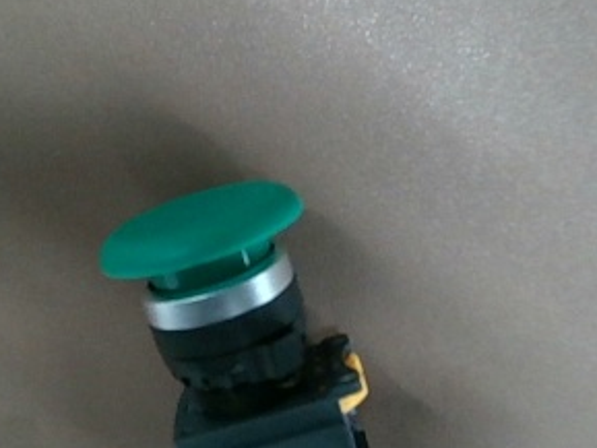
In this image, the depth of point (585, 413) is roughly 18.0 centimeters.
In camera coordinates, point (255, 395) has a depth of 14.9 centimeters.
Looking through the camera, point (585, 71) is about 16.5 centimeters away.
The distance from the camera to the button at (240, 387) is 14.8 centimeters.
From the lens, point (424, 446) is about 18.1 centimeters away.
Seen from the camera, point (552, 11) lies at a depth of 16.3 centimeters.
The real-world distance between the button at (240, 387) and point (52, 228) is approximately 5.5 centimeters.
The direct distance between point (585, 71) and point (255, 395) works out to 9.4 centimeters.
